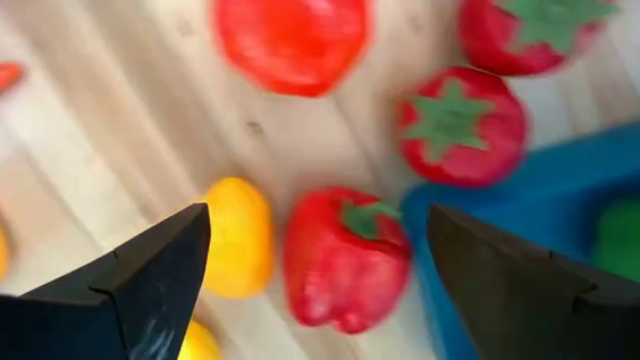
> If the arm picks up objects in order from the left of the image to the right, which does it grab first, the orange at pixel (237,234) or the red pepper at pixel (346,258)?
the orange
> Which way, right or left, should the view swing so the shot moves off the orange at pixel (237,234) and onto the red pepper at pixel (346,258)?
right
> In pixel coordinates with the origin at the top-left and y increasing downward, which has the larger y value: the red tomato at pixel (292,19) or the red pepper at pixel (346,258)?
the red pepper
